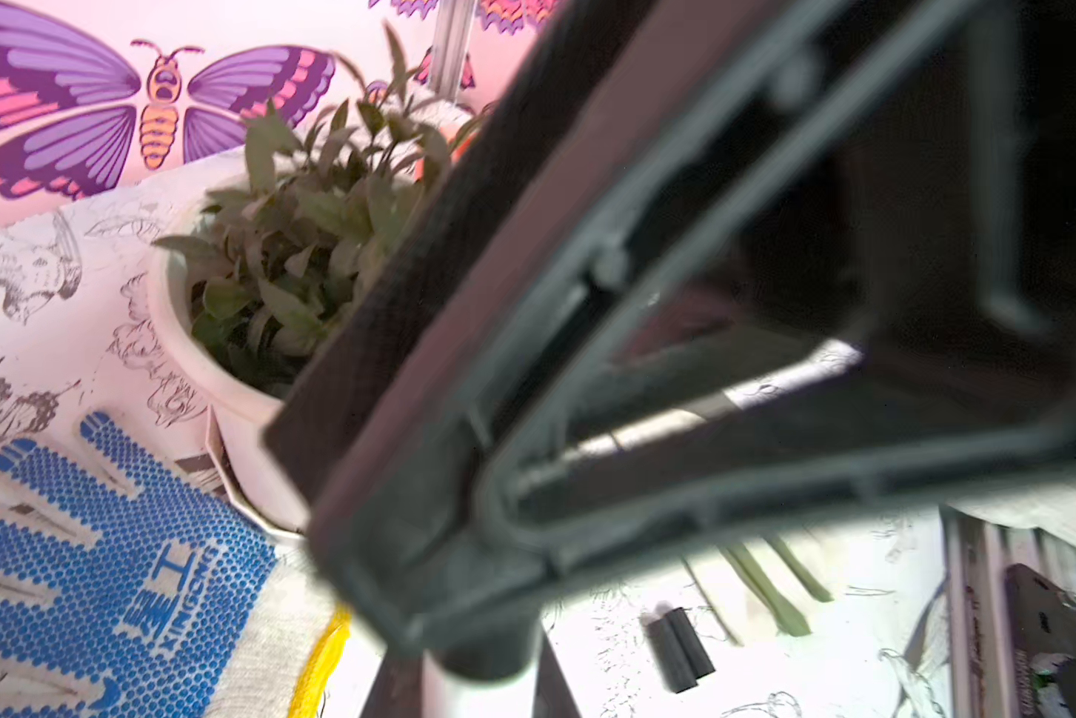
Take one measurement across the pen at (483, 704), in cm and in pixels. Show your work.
Physical size ≈ 1.4 cm
Opposite edges: (421, 704), (534, 705)
Size in the image = √((534 - 421)² + (705 - 704)²) = 113 px
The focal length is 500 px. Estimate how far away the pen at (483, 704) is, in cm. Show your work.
Distance from the camera = focal length · physical size / size in the image = 500 · 1.4 / 113 = 6.2 cm
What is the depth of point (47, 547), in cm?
25.0
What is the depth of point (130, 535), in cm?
26.1
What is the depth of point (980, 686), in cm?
33.0
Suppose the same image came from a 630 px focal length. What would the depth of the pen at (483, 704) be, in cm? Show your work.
Distance from the camera = focal length · physical size / size in the image = 630 · 1.4 / 113 = 7.8 cm
